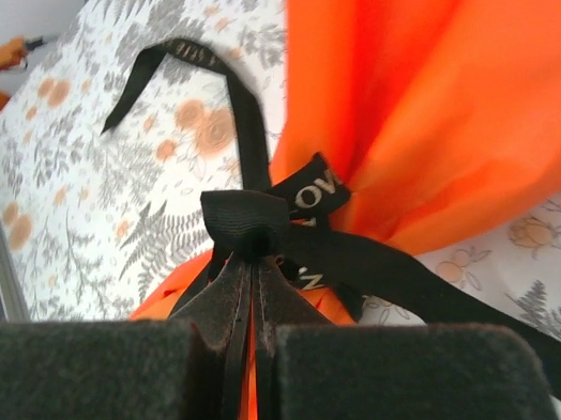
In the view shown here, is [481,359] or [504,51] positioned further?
[504,51]

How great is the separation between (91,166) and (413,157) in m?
0.347

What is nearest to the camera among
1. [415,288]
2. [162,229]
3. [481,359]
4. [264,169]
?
[481,359]

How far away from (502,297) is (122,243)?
0.956ft

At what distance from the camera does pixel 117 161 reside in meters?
0.406

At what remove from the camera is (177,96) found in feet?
1.298

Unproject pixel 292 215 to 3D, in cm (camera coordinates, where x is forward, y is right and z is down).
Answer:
(17.5, 0.5, 0.2)

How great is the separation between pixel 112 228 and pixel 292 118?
0.834ft

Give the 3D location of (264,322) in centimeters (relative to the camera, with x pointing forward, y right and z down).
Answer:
(8.2, -0.3, 2.2)

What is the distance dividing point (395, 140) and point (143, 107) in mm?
301

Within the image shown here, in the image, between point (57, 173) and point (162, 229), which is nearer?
point (162, 229)

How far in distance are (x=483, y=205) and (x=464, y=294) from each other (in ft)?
0.150

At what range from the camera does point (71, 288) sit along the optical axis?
0.378 m

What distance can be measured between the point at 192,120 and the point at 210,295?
0.986 feet

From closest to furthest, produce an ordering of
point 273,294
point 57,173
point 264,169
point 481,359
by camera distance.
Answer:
point 481,359 < point 273,294 < point 264,169 < point 57,173

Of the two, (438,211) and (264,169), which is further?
(264,169)

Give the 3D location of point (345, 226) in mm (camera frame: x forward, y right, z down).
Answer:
(202, 31, 8)

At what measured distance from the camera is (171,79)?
408 millimetres

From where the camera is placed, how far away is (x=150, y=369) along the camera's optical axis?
0.105 feet

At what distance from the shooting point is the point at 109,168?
409 millimetres

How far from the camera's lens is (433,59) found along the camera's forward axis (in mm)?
186

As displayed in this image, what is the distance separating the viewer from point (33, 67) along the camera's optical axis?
0.628 metres

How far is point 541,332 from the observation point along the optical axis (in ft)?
0.662
